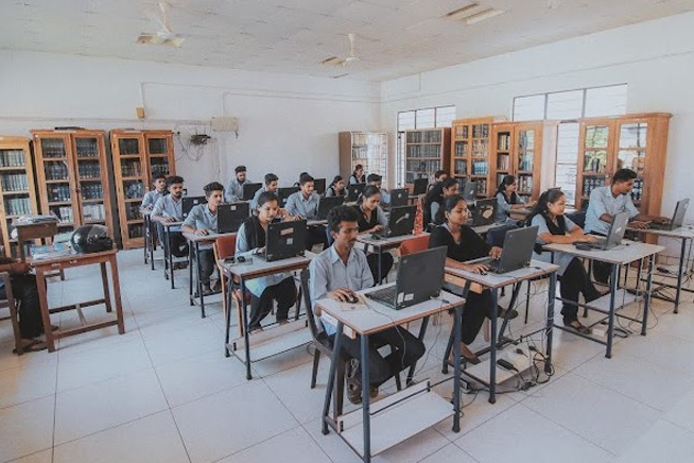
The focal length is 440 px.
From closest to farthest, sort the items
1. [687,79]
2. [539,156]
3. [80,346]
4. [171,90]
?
[80,346], [687,79], [539,156], [171,90]

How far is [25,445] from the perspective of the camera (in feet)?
8.04

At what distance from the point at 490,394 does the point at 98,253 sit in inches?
128

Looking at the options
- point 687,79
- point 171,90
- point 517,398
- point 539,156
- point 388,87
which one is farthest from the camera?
point 388,87

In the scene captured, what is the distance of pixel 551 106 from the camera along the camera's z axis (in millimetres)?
7230

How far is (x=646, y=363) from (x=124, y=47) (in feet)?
24.9

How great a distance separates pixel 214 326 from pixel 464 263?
93.9 inches

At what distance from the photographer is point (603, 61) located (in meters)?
6.37

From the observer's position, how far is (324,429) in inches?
98.3

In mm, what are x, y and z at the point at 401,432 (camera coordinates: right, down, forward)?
(283, 1042, 2269)

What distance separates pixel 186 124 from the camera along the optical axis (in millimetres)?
8316

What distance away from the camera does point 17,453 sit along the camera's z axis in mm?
2381

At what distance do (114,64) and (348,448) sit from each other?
762 centimetres

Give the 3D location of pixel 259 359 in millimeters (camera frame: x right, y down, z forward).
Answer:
(-619, 905, 3122)

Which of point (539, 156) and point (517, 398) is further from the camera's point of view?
point (539, 156)

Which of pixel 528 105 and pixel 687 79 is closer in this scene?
pixel 687 79

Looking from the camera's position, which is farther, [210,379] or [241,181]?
[241,181]

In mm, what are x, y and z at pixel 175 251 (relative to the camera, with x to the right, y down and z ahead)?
(-2198, 255, 5715)

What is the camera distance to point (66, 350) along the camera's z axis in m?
3.67

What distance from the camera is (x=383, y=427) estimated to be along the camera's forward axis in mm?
2315

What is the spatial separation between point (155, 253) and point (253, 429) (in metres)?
5.35

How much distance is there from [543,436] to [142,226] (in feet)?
23.4

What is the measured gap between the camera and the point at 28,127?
23.0 feet
